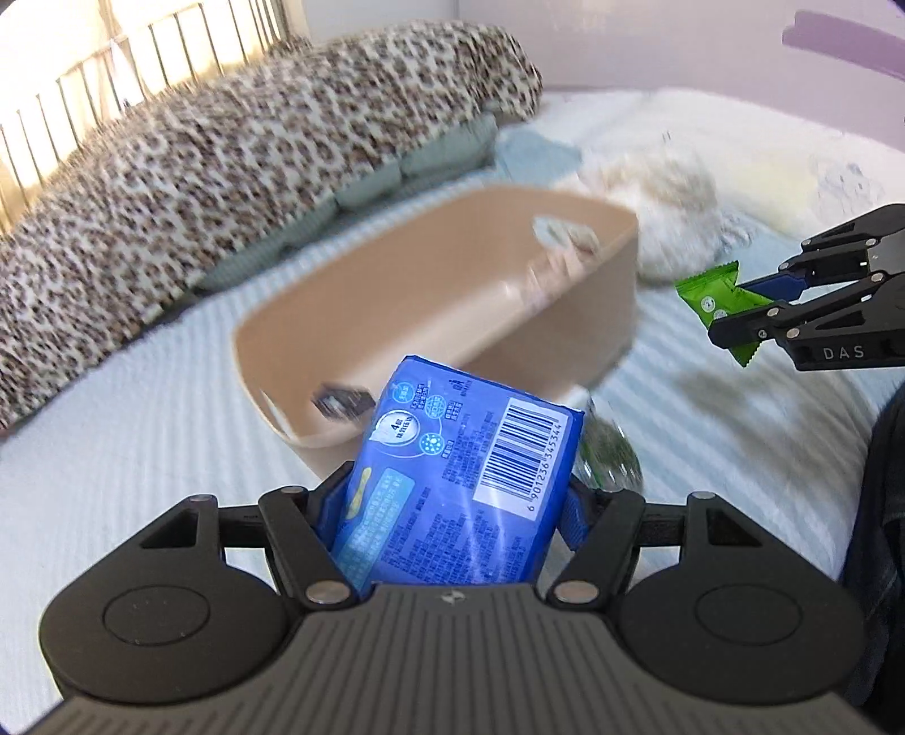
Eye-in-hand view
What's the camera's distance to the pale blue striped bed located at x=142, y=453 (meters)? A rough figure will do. 0.36 meters
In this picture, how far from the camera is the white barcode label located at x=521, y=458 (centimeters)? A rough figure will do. 12 centimeters
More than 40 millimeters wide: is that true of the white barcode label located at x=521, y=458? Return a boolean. false
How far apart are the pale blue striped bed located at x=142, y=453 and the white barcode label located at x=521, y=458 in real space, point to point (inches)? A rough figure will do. 17 inches
